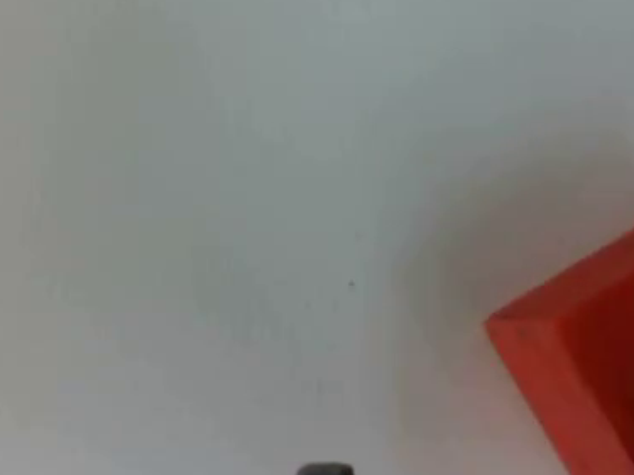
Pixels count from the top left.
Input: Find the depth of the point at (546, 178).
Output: The point at (546, 178) sits about 19.6 cm away.
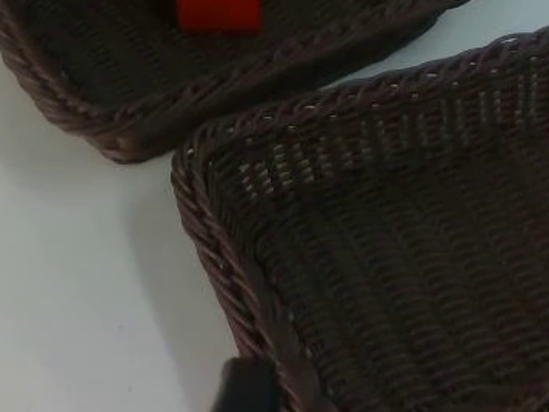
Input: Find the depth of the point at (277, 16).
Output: The point at (277, 16) sits about 57.4 cm away.
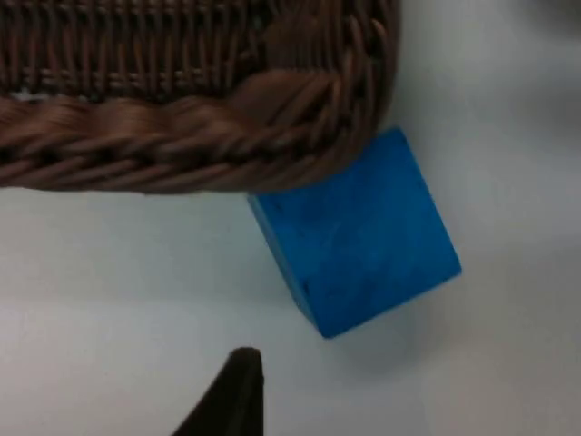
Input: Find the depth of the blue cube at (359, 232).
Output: The blue cube at (359, 232) sits about 16.9 cm away.
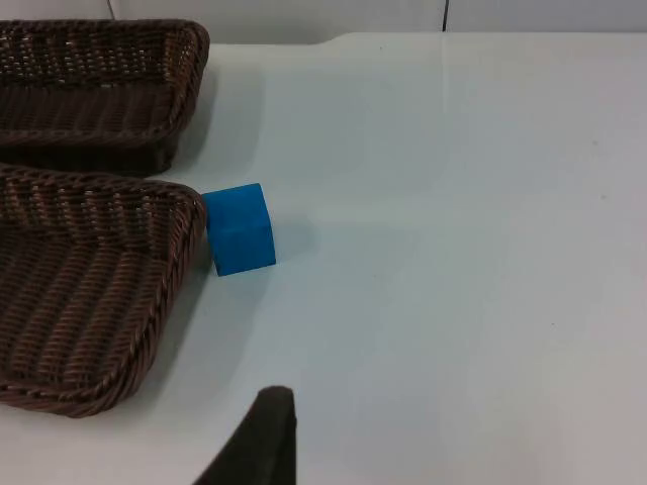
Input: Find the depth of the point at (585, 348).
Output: The point at (585, 348) sits about 44.6 cm away.
